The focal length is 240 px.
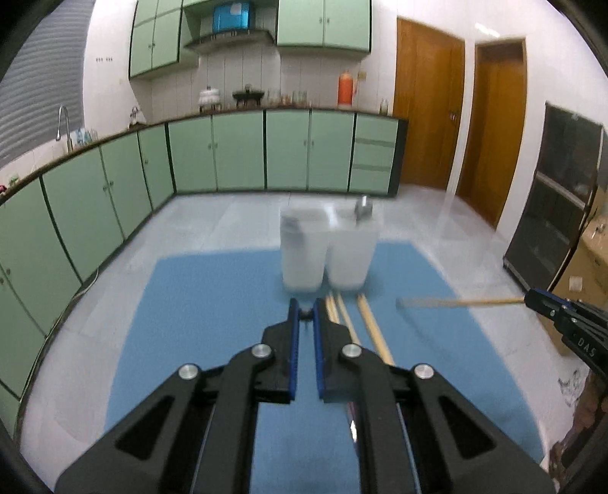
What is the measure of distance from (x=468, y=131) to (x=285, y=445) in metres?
3.091

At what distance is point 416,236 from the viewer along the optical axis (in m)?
1.552

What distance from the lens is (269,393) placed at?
0.190 feet

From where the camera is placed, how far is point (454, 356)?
0.865 ft

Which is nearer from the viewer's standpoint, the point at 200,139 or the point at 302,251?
the point at 302,251

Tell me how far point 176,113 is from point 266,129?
51.03 inches

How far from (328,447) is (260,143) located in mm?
2011

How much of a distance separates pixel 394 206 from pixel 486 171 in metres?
1.363

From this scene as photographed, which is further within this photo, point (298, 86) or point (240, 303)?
point (298, 86)

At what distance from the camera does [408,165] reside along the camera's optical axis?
2437 millimetres

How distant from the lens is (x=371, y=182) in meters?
2.004

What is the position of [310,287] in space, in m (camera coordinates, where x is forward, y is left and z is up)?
(0.381, -0.011, -0.065)

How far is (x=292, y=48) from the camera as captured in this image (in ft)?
4.926

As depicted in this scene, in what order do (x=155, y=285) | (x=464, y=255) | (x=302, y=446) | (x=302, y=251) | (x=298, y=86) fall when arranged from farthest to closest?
1. (x=298, y=86)
2. (x=464, y=255)
3. (x=155, y=285)
4. (x=302, y=251)
5. (x=302, y=446)

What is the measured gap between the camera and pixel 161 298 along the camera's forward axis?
34.5 cm

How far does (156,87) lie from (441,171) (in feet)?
11.802

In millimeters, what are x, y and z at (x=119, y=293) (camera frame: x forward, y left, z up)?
(975, 1016, -251)

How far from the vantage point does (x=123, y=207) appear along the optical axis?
4.164ft

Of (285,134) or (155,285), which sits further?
(285,134)

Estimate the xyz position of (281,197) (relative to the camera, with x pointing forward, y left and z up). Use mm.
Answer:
(2014, 198, 429)

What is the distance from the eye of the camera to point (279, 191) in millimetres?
2111

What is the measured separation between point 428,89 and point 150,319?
295.0cm

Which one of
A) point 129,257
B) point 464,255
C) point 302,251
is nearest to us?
point 302,251
